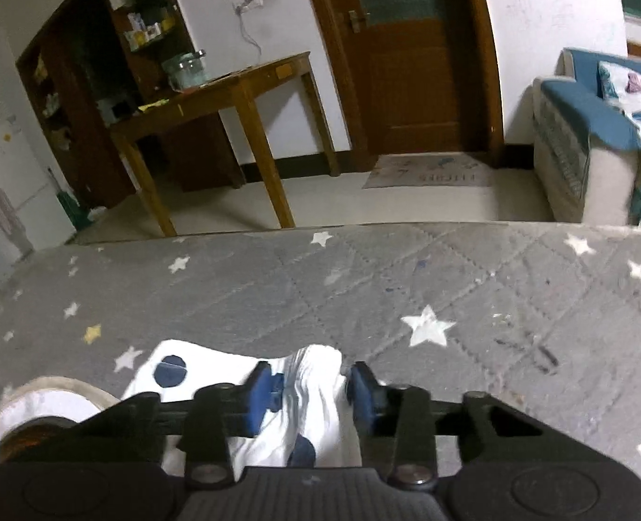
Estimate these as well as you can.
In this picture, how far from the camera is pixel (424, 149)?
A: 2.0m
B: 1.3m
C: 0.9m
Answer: A: 2.0m
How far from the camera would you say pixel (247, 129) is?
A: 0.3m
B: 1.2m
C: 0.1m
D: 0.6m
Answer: B: 1.2m
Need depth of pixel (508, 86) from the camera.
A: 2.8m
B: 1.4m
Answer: B: 1.4m
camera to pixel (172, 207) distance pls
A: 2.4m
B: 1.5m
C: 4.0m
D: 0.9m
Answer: A: 2.4m
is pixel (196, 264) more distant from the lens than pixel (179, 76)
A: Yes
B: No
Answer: B: No
